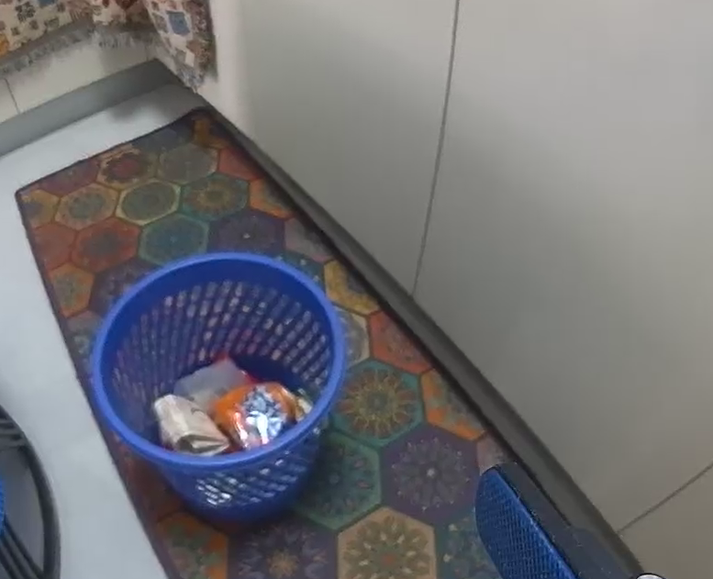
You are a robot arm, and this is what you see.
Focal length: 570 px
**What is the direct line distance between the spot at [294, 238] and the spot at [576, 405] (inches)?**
Straight line: 22.2 inches.

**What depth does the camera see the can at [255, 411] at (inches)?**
About 25.5 inches from the camera.

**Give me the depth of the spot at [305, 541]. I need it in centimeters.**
It's roughly 63.9 centimeters from the lens.

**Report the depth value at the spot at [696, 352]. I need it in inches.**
Around 15.3 inches.

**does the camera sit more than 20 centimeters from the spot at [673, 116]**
yes

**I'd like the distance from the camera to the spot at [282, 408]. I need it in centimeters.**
Approximately 66.3 centimeters.

